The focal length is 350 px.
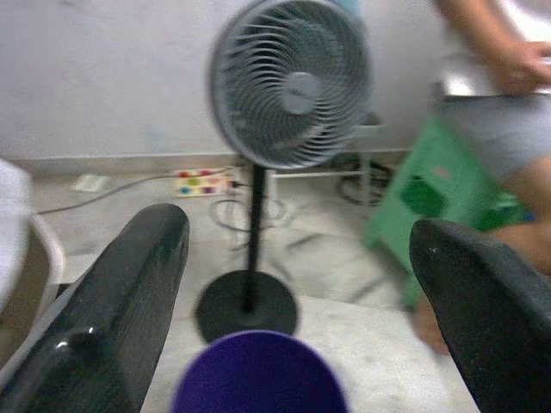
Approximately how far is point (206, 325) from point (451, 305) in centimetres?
90.9

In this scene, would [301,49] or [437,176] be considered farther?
[437,176]

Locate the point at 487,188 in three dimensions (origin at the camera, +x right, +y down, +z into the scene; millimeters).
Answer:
(509, -49, 858)

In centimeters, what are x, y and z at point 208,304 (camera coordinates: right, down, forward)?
(-19.5, 26.5, 96.5)

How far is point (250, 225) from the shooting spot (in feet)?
2.65

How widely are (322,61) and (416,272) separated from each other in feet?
1.61

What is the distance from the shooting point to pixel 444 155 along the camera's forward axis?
94.8 centimetres

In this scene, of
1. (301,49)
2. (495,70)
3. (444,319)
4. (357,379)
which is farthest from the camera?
(357,379)

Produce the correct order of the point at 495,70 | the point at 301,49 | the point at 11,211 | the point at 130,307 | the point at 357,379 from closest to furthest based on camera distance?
1. the point at 130,307
2. the point at 11,211
3. the point at 301,49
4. the point at 495,70
5. the point at 357,379

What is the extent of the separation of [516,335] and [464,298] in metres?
0.01

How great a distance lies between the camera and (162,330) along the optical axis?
82mm

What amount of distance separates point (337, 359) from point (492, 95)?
0.72 meters

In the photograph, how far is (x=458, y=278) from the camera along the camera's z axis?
0.08 meters

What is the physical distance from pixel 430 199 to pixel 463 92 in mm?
322

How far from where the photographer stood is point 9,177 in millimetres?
288

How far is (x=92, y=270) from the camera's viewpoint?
0.07 meters

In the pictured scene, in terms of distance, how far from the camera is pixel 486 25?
0.71 metres

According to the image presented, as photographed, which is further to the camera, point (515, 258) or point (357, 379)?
point (357, 379)

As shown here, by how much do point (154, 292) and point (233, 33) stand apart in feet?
1.56

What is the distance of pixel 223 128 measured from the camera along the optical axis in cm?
52.8

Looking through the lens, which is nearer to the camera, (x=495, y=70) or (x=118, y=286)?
(x=118, y=286)

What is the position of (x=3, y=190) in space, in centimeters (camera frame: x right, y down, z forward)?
(-22.0, -1.4, 27.8)

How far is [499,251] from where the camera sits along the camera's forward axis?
0.246 ft
